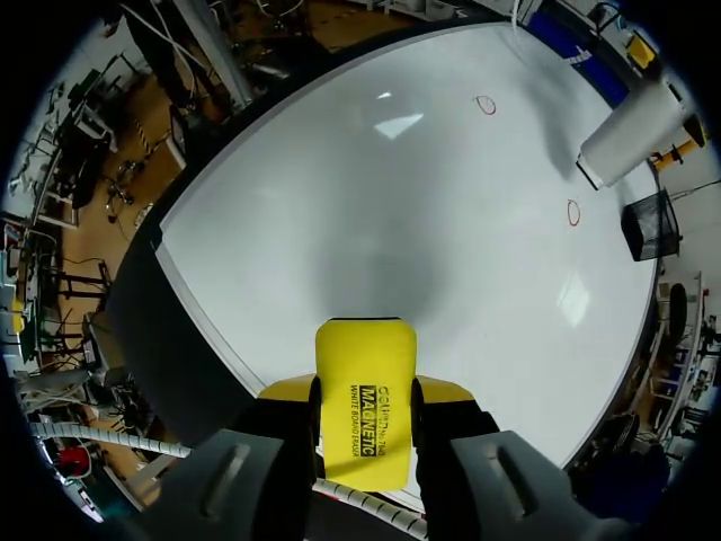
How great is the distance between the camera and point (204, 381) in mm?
173

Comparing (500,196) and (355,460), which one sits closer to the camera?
(355,460)

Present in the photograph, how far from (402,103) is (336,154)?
0.317ft

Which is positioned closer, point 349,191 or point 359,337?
point 359,337

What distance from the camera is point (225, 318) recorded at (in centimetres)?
17.8

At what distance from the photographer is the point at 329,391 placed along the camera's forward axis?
0.096 metres

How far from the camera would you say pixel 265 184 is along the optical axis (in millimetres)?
189

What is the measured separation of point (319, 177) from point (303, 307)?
109 mm

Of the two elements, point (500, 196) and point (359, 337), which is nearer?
point (359, 337)

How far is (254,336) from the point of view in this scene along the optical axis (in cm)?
17.7

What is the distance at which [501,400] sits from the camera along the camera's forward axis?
6.74 inches

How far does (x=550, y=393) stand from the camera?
170mm

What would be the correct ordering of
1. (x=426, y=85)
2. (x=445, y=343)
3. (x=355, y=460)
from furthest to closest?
1. (x=426, y=85)
2. (x=445, y=343)
3. (x=355, y=460)

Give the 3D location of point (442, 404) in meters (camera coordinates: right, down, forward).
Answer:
(0.027, 0.046, 0.073)

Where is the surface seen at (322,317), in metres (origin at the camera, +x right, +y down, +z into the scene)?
(-0.033, 0.032, 0.179)

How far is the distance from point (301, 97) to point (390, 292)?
22.6cm

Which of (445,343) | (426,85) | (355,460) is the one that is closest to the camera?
(355,460)

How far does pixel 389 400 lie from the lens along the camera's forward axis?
93mm

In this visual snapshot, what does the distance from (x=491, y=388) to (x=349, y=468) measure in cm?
14.7

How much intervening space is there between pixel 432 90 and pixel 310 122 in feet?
0.462

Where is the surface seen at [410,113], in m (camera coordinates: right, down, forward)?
(0.045, -0.164, 0.195)

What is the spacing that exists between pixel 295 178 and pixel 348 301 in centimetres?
11.5

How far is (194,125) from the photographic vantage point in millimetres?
640
